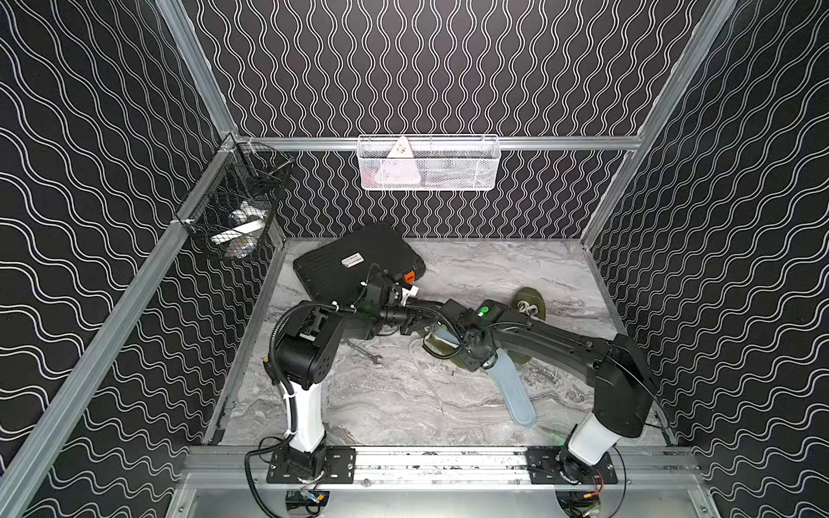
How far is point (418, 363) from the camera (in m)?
0.92
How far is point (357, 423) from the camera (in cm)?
82.8
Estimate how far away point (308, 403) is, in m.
0.58
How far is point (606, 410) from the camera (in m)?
0.47
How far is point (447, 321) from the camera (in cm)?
68.5
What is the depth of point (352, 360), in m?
0.93
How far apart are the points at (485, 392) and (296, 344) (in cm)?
55.2
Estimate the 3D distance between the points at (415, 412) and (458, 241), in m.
0.65
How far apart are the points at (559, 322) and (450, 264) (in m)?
0.41
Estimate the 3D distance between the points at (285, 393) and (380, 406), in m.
0.34
